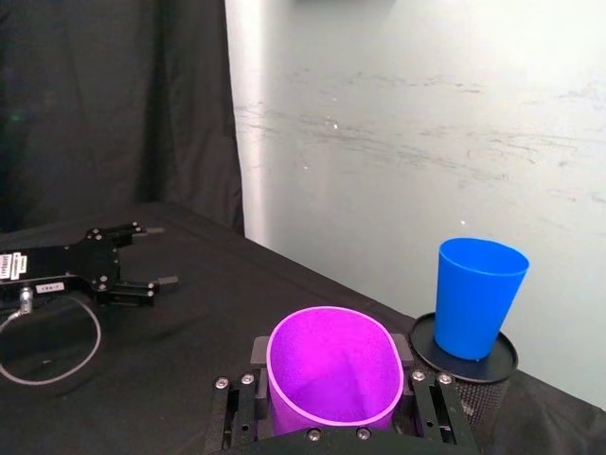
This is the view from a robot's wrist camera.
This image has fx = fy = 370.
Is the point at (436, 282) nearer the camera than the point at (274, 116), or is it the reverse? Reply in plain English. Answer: The point at (436, 282) is closer to the camera.
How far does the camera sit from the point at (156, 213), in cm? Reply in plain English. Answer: It's about 81.6 centimeters away.
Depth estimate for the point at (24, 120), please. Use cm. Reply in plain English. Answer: It's roughly 67.7 centimeters from the lens.
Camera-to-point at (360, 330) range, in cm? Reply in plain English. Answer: It's 16.1 centimeters away.
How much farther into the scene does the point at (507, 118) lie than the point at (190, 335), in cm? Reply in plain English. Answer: 17.2 centimeters, approximately.
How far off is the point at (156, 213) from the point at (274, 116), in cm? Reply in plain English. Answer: Roughly 39.6 centimeters.
